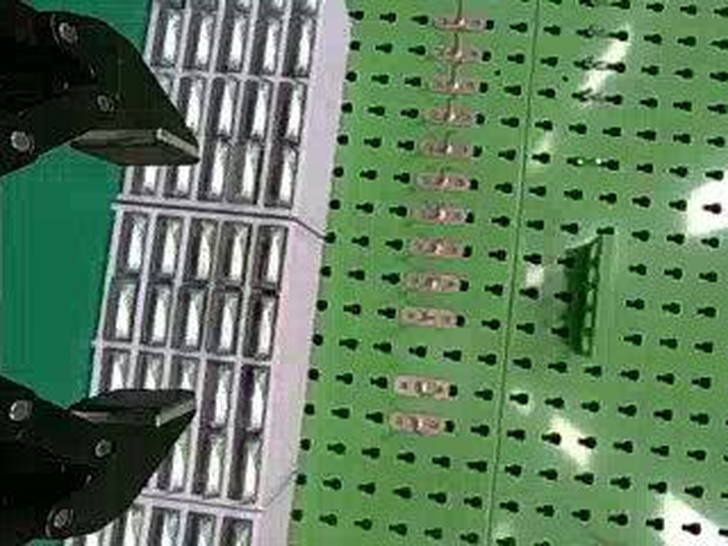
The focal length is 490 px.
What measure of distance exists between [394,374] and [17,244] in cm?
45.9

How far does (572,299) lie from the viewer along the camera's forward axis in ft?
2.23

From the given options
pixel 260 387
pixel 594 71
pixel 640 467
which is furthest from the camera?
pixel 594 71

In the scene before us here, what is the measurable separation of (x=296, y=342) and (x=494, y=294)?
0.29 m

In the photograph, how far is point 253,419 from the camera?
0.56m

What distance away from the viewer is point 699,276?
26.19 inches

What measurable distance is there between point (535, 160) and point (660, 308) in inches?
10.98

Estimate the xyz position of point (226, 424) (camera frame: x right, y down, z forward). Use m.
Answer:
(-0.153, 0.170, 0.565)

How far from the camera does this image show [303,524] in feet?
2.30

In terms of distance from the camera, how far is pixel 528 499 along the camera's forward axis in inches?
25.99

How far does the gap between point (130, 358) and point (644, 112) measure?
2.511 feet

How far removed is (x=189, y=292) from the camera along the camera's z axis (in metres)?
0.59

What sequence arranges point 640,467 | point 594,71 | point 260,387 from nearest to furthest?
point 260,387 → point 640,467 → point 594,71

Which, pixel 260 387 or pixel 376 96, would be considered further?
pixel 376 96

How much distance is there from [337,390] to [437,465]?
178 millimetres

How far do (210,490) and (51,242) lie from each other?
314mm

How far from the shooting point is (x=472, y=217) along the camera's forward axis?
724 millimetres

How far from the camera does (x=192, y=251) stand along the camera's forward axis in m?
0.59

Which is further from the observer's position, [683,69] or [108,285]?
[683,69]

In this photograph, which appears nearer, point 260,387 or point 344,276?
point 260,387

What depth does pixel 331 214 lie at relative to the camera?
737mm

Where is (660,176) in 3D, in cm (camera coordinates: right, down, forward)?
(43.1, -14.1, 67.5)

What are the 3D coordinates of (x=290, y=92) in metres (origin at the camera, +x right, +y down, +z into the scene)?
(-0.088, -0.218, 0.603)
